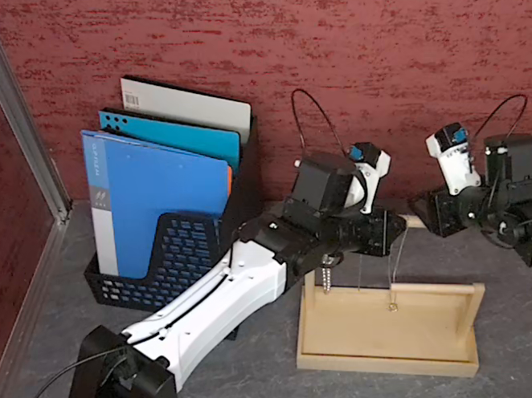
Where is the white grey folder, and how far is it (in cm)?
(182, 107), 99.7 cm
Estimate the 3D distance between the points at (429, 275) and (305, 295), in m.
0.259
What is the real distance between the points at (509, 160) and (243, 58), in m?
0.519
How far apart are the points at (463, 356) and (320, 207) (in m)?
0.477
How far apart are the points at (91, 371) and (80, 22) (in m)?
0.687
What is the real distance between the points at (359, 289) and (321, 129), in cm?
32.3
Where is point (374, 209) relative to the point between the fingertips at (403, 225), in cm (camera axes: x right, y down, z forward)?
-5.3, -1.6, -9.2
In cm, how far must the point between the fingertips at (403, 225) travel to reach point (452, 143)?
13.7
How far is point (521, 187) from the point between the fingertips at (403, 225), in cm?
19.3
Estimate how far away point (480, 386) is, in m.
0.974
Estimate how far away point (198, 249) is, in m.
0.893
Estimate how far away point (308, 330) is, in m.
1.035
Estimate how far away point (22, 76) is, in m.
1.037
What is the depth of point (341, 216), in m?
0.734
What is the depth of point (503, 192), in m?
0.700
